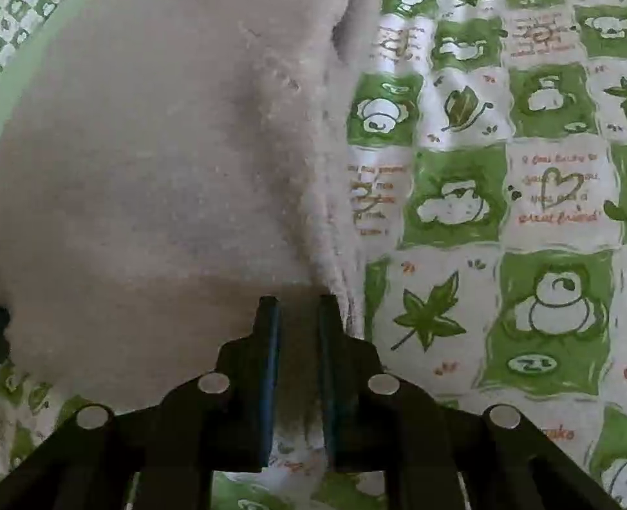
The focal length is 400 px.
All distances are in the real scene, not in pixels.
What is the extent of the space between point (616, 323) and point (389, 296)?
7.8 cm

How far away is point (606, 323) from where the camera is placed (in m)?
0.091

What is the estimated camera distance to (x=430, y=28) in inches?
7.37

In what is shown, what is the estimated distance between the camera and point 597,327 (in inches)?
3.61

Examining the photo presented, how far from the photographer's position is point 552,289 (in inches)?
4.14

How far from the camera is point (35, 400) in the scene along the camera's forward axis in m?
0.162

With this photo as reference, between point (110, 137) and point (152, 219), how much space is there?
0.046 m

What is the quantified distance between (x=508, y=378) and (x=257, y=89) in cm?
12.4

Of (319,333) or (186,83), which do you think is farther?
(186,83)

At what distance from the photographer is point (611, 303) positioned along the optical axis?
0.092 meters

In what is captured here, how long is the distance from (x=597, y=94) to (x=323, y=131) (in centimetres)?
12.0

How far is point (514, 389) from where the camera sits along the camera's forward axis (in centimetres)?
9.8

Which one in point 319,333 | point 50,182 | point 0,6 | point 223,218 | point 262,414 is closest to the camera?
point 262,414

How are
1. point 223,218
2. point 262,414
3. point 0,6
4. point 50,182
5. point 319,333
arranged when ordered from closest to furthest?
point 262,414 → point 319,333 → point 223,218 → point 50,182 → point 0,6

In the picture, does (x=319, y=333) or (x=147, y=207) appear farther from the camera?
(x=147, y=207)

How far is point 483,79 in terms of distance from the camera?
0.160 metres

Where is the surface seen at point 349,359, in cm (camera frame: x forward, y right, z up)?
(9.3, 0.9, -2.5)

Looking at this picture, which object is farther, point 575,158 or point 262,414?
point 575,158

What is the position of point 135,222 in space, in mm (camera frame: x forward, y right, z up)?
(137, -66, 11)

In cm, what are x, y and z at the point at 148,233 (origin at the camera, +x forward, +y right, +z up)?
(13.6, -6.0, 0.7)

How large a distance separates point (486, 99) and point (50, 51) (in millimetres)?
260

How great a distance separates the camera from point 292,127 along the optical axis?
4.84 inches

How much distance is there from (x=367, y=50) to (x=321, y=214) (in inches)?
4.59
